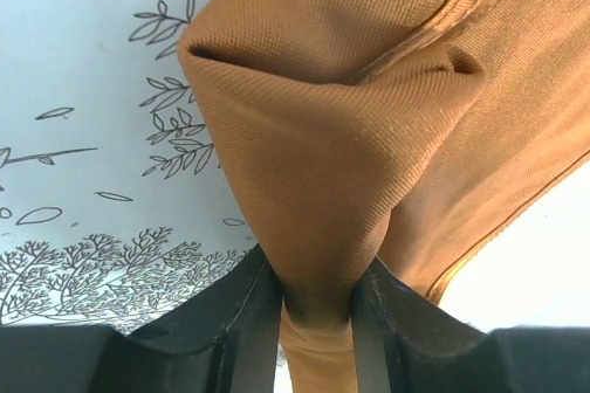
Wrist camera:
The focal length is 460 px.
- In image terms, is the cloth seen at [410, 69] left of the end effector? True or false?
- false
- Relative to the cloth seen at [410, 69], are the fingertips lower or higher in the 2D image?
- lower
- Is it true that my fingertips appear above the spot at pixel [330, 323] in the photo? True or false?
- true
